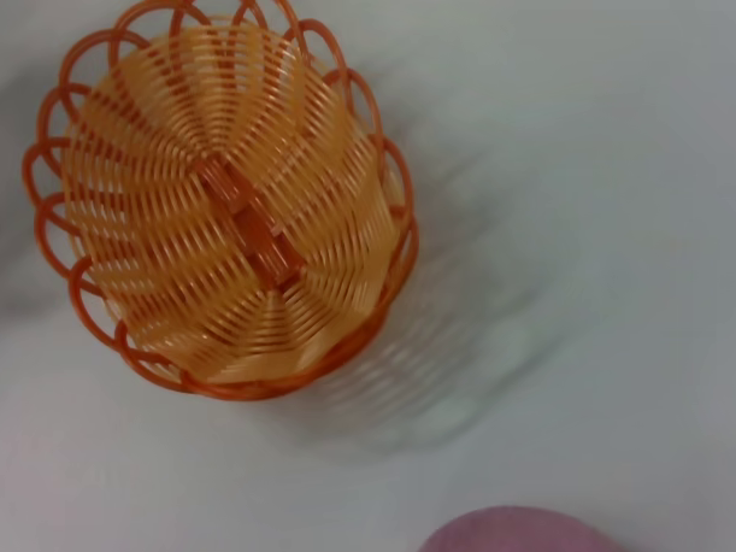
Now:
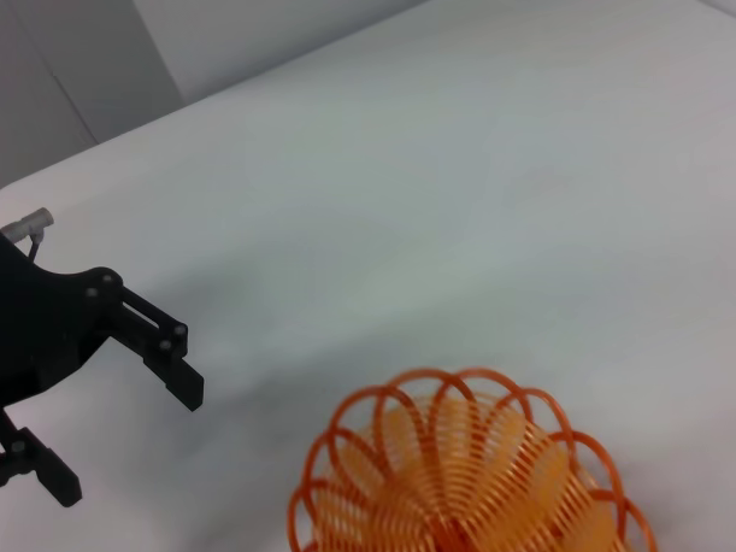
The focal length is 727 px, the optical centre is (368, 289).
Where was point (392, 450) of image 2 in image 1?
[140, 99]
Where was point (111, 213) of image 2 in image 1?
out of view
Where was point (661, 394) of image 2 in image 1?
out of view
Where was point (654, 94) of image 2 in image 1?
out of view
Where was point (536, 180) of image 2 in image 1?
out of view
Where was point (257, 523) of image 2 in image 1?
[24, 213]
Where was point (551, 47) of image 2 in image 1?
out of view
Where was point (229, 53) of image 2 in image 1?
out of view
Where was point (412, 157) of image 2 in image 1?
out of view
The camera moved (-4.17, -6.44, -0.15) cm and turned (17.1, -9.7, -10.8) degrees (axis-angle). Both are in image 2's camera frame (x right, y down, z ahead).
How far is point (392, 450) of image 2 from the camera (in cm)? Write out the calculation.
Match in image 1: (140, 99)
Lens distortion: small
Corrected for the turn = (140, 99) rotated by (-17.1, 9.7, 10.8) degrees = (292, 297)
Shift in y = 297 - 450 = -153 px
Pixels from centre = 297 - 289 = 8 px
Depth = (focal length * move down - pixels from centre * move ahead) / shift = (727 * (-6.44) - 8 * (-0.15)) / (-153) = (-4681.88 - (-1.2)) / (-153) = -4680.68 / (-153) = 30.6 cm
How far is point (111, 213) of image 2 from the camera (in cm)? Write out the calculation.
Match in image 1: out of view, so can't triangulate
Depth ≈ 57.4 cm
